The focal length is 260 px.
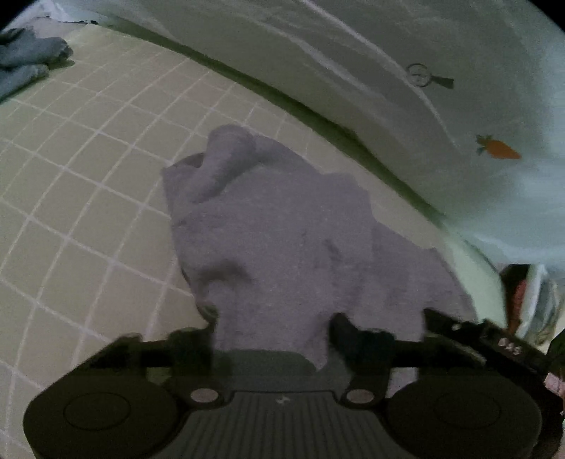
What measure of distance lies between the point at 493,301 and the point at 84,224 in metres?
0.790

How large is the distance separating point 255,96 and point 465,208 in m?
0.381

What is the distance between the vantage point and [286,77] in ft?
0.881

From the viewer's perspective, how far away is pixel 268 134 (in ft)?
0.956

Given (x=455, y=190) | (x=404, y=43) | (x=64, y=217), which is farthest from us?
(x=455, y=190)

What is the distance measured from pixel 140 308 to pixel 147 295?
10 millimetres

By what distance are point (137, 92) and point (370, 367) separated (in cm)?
32.4

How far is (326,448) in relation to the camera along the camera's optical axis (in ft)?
0.137

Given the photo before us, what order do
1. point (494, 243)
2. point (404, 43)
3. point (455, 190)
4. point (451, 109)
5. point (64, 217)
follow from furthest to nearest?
point (494, 243) > point (455, 190) > point (451, 109) > point (404, 43) > point (64, 217)

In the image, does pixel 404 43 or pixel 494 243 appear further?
pixel 494 243

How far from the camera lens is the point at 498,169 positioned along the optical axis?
0.837ft

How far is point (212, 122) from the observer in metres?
0.256

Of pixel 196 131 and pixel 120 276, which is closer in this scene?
pixel 120 276

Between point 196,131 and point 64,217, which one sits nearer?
point 64,217

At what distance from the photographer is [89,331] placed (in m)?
0.131

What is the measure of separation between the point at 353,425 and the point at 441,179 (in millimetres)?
391

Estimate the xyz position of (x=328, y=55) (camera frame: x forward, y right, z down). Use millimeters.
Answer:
(221, 48, -212)

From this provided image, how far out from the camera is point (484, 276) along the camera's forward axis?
52.3 centimetres

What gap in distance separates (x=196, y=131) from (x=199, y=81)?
4.12 inches

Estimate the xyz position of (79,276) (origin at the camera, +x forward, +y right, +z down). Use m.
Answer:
(0.140, -0.139, 0.017)

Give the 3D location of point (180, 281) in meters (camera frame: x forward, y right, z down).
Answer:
(0.178, -0.074, 0.021)

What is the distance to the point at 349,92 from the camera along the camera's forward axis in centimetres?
26.1

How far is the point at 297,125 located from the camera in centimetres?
33.1
